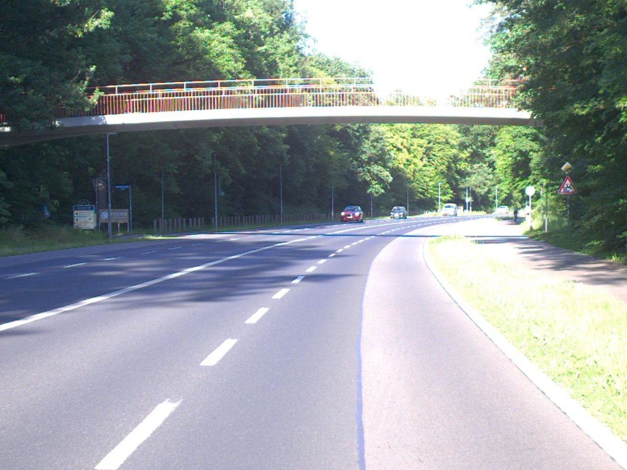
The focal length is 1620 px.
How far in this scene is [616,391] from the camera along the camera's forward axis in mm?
12977

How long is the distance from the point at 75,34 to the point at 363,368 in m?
57.2

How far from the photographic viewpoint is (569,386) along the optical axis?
1374cm

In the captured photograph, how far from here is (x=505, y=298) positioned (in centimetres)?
2558

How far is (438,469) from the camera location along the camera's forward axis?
9177 mm

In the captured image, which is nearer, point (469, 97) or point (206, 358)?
point (206, 358)

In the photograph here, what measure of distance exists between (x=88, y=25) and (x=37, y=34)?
252 cm

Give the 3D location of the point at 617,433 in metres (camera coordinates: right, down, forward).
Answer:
(2.05, 1.33, 10.86)

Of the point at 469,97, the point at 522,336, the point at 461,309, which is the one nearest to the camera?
the point at 522,336

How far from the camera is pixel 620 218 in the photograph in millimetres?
43993

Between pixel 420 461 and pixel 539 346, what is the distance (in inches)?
309

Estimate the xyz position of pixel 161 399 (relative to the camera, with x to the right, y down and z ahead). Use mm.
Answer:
(-1154, 1239, 12318)

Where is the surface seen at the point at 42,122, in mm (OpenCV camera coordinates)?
(-11974, -4950, 71792)

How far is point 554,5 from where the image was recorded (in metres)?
44.9

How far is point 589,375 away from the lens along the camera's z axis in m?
14.3

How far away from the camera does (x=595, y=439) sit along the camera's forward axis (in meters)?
10.6

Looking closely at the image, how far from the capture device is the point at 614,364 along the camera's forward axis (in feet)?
48.4

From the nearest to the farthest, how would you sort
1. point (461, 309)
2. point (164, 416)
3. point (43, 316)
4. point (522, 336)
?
point (164, 416) → point (522, 336) → point (43, 316) → point (461, 309)

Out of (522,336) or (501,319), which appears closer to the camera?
(522,336)

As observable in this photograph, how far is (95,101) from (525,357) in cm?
5340

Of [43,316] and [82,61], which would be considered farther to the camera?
[82,61]

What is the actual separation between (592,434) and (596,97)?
32283mm

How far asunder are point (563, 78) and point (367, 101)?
84.4 feet
